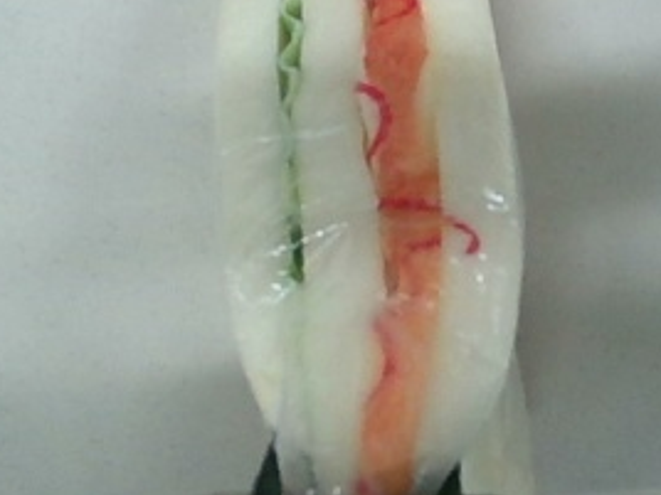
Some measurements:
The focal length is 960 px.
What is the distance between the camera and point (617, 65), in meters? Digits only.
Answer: 0.212
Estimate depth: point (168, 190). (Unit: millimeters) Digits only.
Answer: 231
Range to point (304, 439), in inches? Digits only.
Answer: 5.2
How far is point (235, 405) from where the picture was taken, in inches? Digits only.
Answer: 9.7
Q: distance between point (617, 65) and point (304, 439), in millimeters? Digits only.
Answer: 125
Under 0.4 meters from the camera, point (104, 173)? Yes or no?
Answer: yes
